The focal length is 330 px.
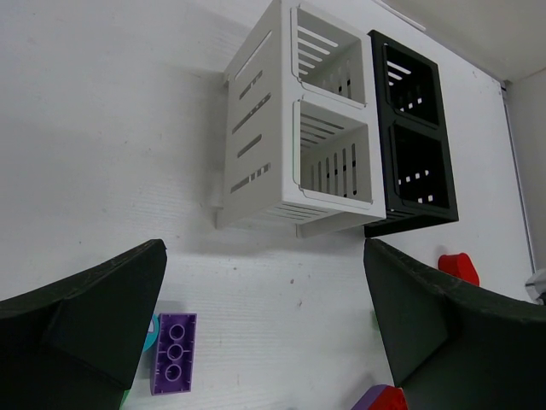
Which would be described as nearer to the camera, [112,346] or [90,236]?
[112,346]

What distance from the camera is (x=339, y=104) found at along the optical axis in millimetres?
286

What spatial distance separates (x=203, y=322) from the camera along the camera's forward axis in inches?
12.53

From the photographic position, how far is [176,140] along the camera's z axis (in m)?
0.343

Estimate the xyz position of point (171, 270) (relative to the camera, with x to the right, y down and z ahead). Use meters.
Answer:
(-0.098, 0.057, 0.314)

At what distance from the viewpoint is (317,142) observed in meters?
0.340

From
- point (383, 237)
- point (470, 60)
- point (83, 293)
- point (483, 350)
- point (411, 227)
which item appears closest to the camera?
point (483, 350)

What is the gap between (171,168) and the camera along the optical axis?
1.098ft

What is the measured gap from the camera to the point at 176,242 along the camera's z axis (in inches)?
12.65

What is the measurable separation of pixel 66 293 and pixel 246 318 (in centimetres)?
27.1

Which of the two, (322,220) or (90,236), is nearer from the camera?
(90,236)

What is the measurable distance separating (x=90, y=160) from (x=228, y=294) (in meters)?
0.180

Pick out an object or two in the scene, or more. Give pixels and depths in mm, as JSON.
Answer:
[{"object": "white container", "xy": [281, 154], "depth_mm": 246}, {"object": "purple lego", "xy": [174, 352], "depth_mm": 285}]

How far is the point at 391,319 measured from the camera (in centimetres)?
11.5

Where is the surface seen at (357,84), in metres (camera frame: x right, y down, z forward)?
(0.078, -0.120, 0.319)

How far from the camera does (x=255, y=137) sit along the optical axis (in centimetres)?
28.9

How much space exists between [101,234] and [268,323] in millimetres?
185

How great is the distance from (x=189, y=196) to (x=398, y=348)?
0.881 feet
